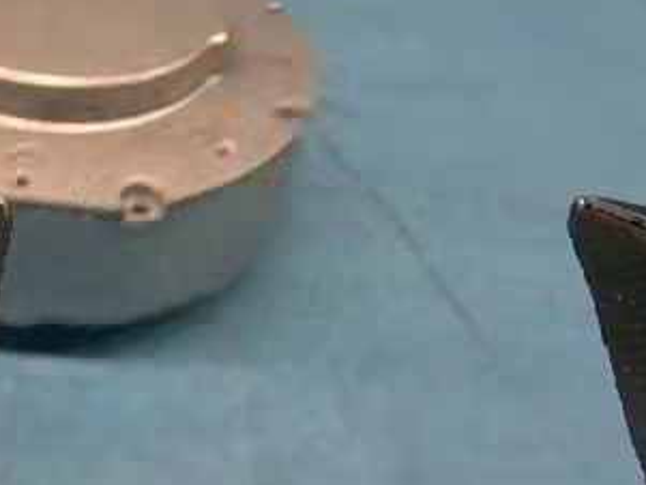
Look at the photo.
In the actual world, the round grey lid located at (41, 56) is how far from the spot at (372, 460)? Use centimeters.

Straight line: 10.1 cm.

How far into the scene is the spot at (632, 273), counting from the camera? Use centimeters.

The depth is 9.5 cm.

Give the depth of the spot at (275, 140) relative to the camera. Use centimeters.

The spot at (275, 140) sits about 17.1 cm away.

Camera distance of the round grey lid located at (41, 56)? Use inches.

6.3 in, roughly.

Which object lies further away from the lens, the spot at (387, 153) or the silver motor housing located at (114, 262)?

The spot at (387, 153) is deeper.

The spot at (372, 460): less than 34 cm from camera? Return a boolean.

True

